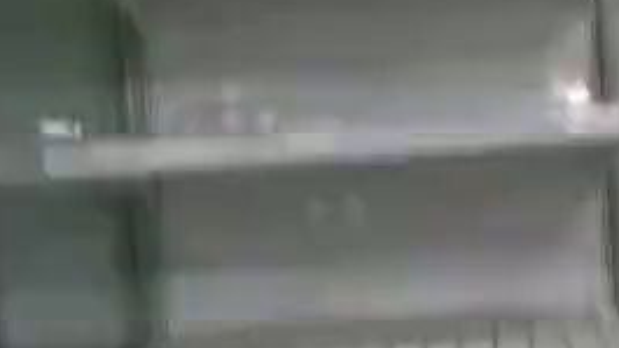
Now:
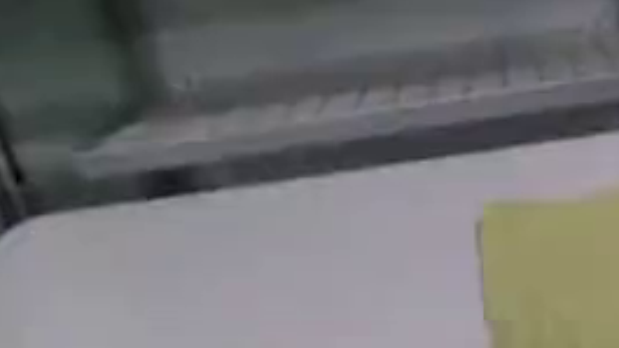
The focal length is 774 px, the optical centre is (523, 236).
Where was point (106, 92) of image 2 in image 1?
[108, 332]
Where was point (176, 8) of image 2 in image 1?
[191, 256]
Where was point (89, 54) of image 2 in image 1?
[100, 296]
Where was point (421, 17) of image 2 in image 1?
[422, 280]
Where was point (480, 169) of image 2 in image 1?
out of view
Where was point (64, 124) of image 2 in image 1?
out of view
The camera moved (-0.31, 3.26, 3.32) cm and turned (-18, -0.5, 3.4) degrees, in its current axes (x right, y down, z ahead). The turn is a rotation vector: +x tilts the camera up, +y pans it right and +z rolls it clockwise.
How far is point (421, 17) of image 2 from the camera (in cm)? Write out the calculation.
Match in image 1: (422, 280)
Lens distortion: small
Corrected for the turn = (422, 280) rotated by (18, 0.5, -3.4) degrees = (421, 39)
Shift in y = 39 - 17 = 22 px
Pixels from centre = 39 - 236 = -197 px
Depth = (focal length * move down - pixels from centre * move ahead) / shift = (774 * 3.26 - (-197) * 3.32) / 22 = (2523.24 - (-654.04)) / 22 = 3177.28 / 22 = 144.4 cm
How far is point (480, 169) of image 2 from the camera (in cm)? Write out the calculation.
Match in image 1: out of view, so can't triangulate
Depth by eye ≈ 67.8 cm
